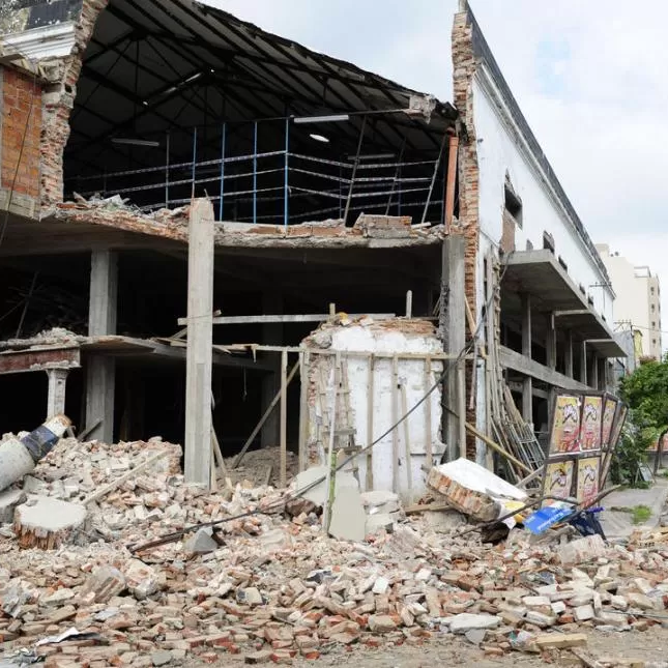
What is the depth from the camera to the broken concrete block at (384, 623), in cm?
767.2
